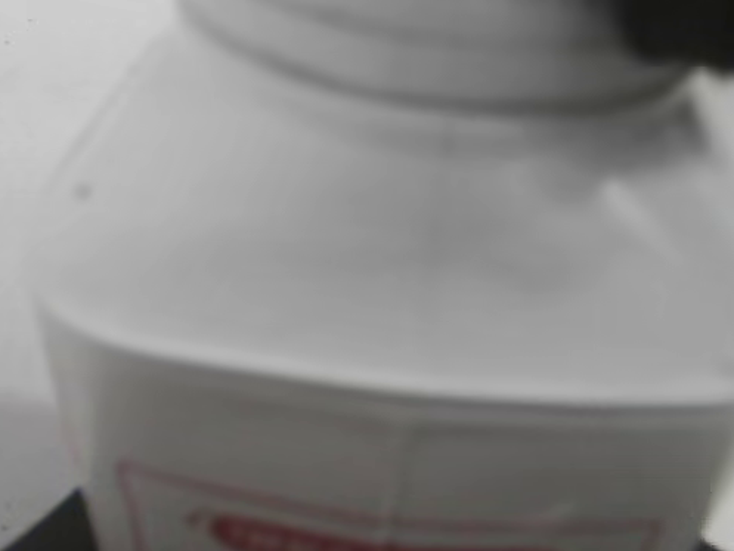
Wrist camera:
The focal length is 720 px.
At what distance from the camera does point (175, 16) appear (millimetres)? 280 mm
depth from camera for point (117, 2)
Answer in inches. 11.2 in
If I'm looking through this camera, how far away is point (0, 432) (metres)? 0.143 m
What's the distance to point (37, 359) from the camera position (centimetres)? 15.6 cm
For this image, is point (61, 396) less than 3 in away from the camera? No
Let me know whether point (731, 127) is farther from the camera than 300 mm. No
